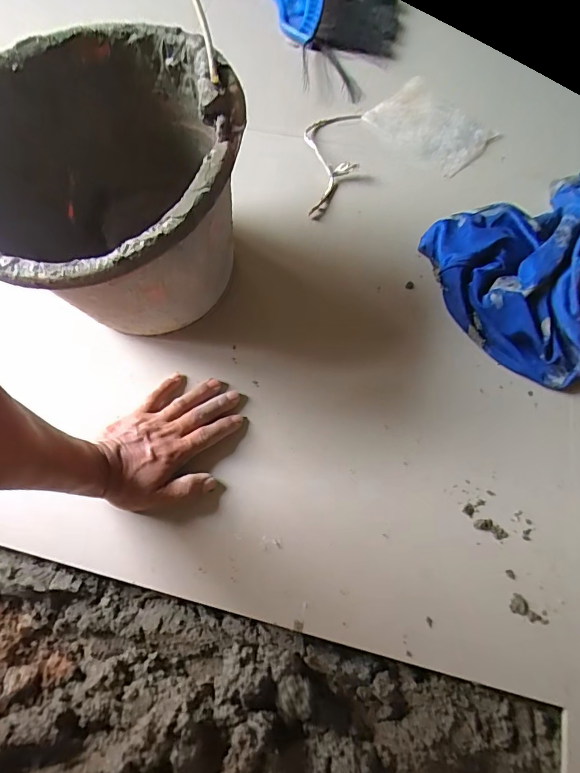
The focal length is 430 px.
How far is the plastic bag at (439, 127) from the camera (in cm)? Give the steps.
Edges: (386, 99), (473, 161)
Physical size ≈ 14.9 cm
Size in pixels = √((473 − 386)² + (161 − 99)²) = 107 px
Distance = focal length × physical size / size in pixels = 430 × 14.9 / 107 = 59.9 cm
